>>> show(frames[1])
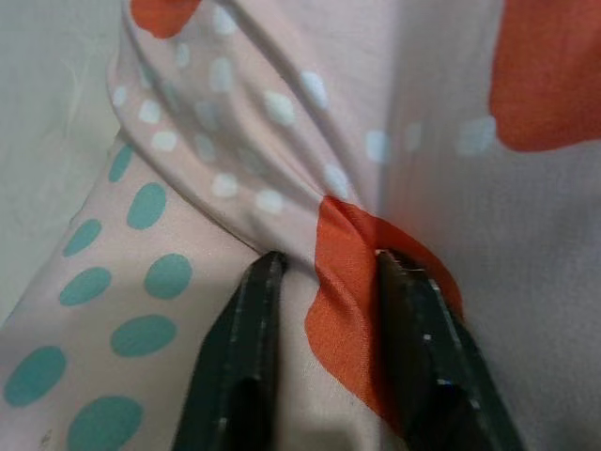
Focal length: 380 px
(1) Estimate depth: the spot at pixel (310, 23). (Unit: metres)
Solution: roughly 0.098 m
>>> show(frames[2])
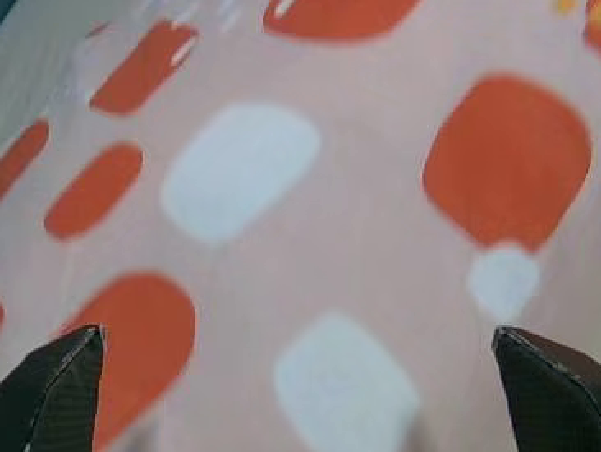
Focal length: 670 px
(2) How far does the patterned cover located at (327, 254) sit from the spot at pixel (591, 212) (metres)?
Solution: roughly 0.093 m
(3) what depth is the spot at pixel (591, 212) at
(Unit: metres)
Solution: roughly 0.224 m
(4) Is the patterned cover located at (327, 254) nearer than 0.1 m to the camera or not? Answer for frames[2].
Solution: no
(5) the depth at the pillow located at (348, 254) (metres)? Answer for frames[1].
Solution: roughly 0.097 m
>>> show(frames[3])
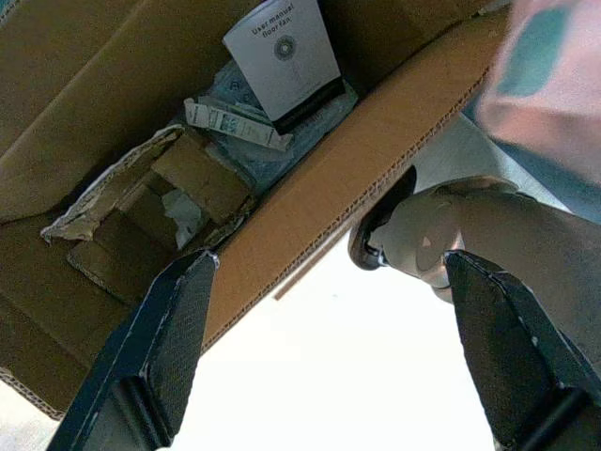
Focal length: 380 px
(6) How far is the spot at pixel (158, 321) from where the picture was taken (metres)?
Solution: roughly 0.074 m
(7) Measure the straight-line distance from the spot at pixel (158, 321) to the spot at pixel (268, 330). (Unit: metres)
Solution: roughly 0.604 m
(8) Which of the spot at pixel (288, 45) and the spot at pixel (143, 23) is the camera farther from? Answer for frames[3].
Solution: the spot at pixel (288, 45)
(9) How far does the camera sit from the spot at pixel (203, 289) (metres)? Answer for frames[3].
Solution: roughly 0.098 m
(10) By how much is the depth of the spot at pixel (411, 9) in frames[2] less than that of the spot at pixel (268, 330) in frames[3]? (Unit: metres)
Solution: 0.418 m
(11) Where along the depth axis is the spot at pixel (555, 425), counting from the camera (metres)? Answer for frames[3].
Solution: roughly 0.067 m
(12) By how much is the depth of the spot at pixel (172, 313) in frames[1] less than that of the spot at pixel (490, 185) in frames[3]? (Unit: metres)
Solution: 0.167 m
